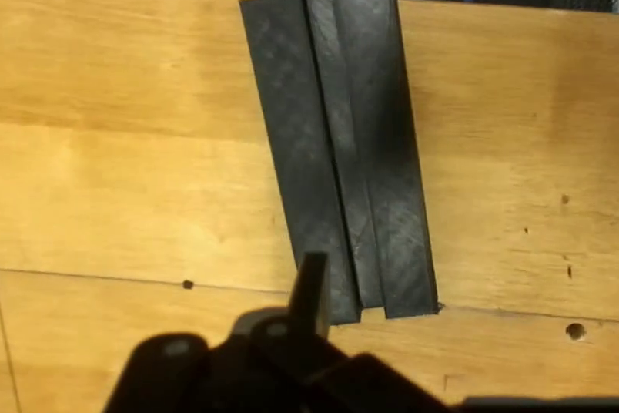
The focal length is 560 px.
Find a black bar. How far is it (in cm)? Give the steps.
Position in the image: (276, 19)
Edge pixels: (275, 166), (332, 154)
Size in the image = sqrt((332 - 275)**2 + (166 - 154)**2) = 58 px
Physical size ~ 2.6 cm
Distance = focal length * physical size / size in the image = 560 * 2.6 / 58 = 25.1 cm
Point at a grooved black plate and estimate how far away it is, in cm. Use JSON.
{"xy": [330, 59], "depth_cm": 24.1}
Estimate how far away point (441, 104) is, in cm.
25.6
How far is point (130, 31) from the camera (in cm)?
25.3
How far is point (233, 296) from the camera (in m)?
0.293
